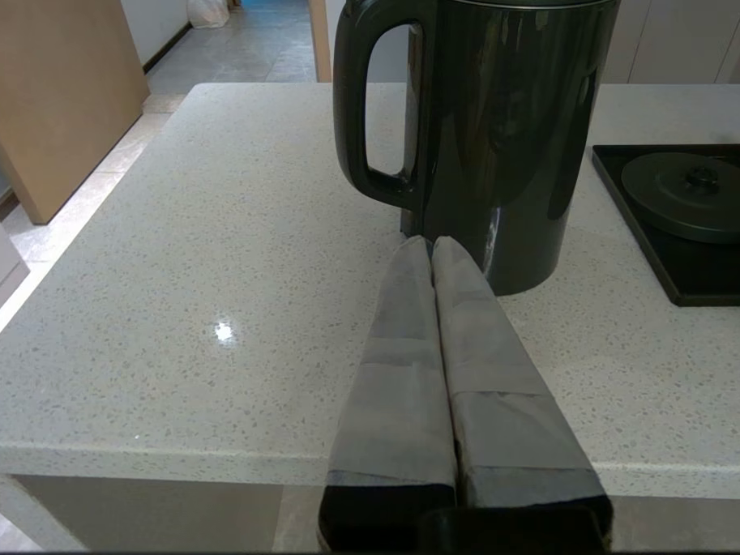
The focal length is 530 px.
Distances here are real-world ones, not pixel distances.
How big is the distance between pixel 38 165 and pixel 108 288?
1.989 metres

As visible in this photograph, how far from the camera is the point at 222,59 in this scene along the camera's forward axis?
3705 millimetres

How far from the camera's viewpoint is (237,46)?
12.712 feet

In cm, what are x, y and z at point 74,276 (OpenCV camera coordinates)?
(-26.2, -0.1, 47.1)

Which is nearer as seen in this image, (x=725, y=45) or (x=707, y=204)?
(x=707, y=204)

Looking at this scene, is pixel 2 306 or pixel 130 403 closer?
pixel 130 403

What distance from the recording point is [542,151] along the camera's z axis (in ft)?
1.125

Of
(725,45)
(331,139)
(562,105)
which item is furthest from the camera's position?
(725,45)

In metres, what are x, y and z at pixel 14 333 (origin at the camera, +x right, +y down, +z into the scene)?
(-0.284, 0.045, 0.424)

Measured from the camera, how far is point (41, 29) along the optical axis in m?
2.093

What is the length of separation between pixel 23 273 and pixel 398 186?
6.312 feet

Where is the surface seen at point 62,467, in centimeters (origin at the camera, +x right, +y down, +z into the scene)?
(-20.8, 12.9, 35.6)

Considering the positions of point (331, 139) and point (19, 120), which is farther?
point (19, 120)

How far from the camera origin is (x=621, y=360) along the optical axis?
37.6 centimetres

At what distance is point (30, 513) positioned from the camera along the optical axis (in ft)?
1.321

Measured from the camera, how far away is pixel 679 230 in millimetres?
465

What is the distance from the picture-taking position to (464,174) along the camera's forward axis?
0.362 m

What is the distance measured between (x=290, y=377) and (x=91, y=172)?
2467 mm

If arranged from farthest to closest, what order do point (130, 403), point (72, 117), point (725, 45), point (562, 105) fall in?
point (72, 117)
point (725, 45)
point (130, 403)
point (562, 105)

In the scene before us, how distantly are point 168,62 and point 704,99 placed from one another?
372.3 cm

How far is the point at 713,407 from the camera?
0.344 metres

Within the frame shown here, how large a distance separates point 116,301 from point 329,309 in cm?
18.1

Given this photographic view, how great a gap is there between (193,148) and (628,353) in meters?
0.526
